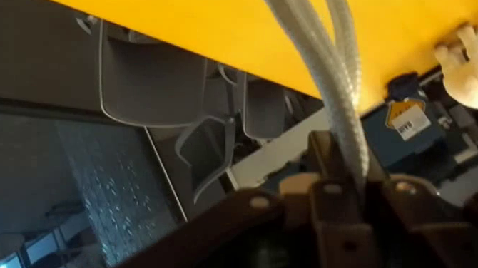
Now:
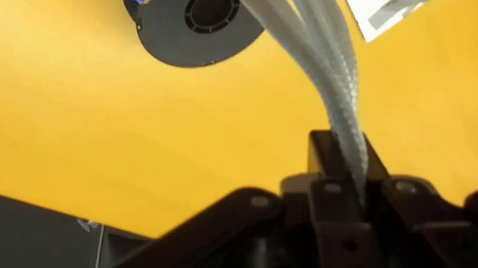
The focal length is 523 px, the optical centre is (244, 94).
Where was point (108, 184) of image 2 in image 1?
out of view
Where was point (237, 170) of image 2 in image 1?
out of view
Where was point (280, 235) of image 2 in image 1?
on the gripper
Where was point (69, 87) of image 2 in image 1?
out of view
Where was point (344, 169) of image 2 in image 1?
on the gripper
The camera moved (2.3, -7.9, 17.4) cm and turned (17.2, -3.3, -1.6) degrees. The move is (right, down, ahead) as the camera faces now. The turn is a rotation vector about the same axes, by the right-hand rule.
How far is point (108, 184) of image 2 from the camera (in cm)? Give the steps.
Match in image 1: out of view, so can't triangulate
Depth by eye ≈ 100.1 cm
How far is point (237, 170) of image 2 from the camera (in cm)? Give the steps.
Match in image 1: out of view, so can't triangulate
Depth by eye ≈ 116.7 cm
